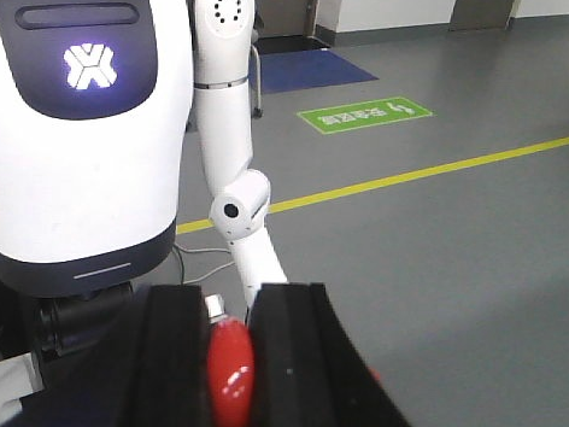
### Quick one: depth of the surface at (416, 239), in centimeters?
238.9 centimeters from the camera.

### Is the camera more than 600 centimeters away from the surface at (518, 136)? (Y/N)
N

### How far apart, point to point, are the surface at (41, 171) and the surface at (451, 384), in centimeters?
Around 146.7 centimeters, point to point.

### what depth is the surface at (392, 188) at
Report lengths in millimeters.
The camera is 2703 millimeters from the surface at (392, 188).

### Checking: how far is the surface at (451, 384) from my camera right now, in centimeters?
179.8 centimeters.

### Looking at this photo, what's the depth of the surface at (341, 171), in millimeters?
2780 millimeters.

